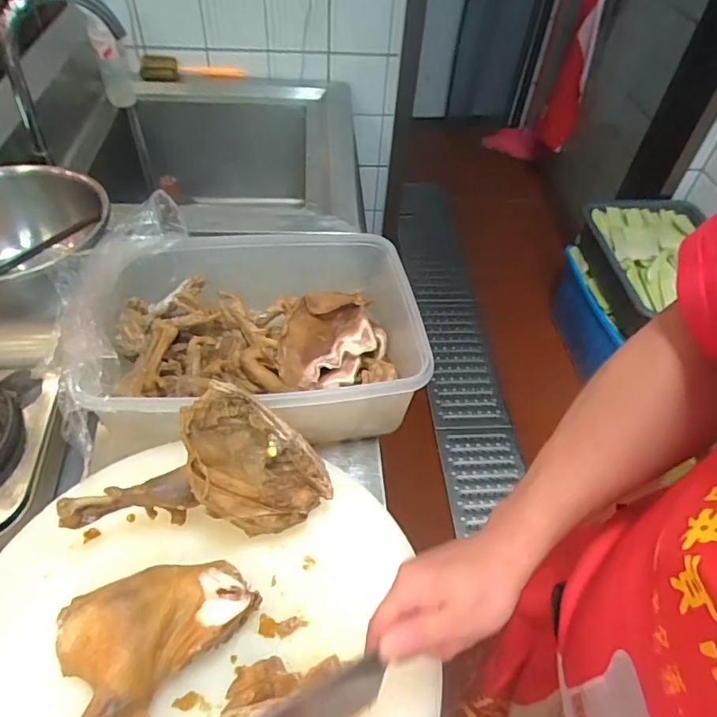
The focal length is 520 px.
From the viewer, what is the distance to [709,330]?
33.2cm

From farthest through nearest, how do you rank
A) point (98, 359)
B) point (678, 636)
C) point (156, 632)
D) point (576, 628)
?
point (98, 359) > point (156, 632) > point (576, 628) > point (678, 636)

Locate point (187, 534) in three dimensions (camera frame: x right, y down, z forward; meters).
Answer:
(-0.173, 0.178, 0.528)

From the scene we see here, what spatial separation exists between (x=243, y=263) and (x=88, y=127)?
38.89 inches

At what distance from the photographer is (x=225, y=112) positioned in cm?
136.2

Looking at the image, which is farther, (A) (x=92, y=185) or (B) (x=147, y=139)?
(B) (x=147, y=139)

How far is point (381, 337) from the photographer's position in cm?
72.3

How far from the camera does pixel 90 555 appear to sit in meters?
0.50

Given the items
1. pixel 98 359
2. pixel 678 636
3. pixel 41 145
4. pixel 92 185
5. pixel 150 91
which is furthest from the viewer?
pixel 150 91

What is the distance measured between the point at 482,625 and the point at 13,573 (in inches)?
17.04

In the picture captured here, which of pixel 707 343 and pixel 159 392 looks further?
pixel 159 392

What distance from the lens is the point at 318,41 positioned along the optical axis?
1.48 m

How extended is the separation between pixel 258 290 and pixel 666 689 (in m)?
0.66

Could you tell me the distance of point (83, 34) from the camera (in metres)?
1.22

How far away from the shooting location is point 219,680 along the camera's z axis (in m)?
0.45

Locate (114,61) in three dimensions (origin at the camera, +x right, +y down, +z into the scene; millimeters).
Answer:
(-597, -727, 1276)

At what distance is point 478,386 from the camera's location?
5.797ft

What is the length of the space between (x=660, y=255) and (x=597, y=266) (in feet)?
0.55

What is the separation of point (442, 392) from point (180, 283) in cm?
115.1

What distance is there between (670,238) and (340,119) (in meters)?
1.03

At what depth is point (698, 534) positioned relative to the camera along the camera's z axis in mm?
264

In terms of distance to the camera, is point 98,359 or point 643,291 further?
point 643,291

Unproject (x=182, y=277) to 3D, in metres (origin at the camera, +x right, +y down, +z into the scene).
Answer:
(-0.253, -0.116, 0.745)
